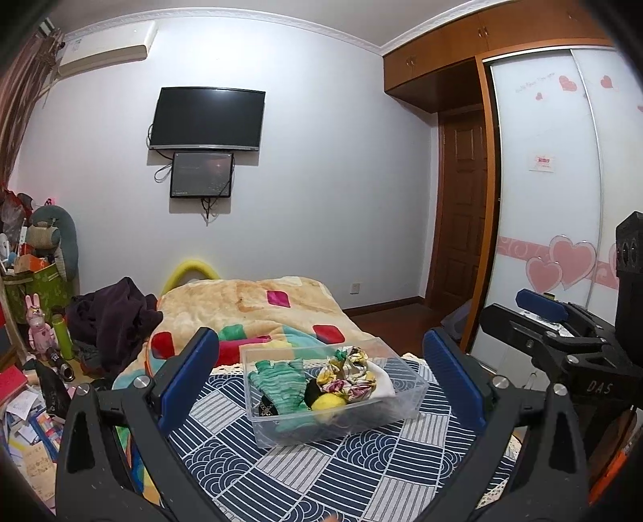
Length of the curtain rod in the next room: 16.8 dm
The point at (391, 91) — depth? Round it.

The point at (391, 91) sits about 6 ft away.

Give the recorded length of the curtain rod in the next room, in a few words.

16.8 dm

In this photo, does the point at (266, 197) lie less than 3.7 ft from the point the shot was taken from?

no

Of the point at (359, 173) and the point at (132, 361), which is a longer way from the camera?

I'd go with the point at (359, 173).

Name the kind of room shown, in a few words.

A cluttered bedroom

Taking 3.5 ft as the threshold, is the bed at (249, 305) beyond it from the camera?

no

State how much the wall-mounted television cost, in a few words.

Can't tell from the photo

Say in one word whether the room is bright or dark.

Bright

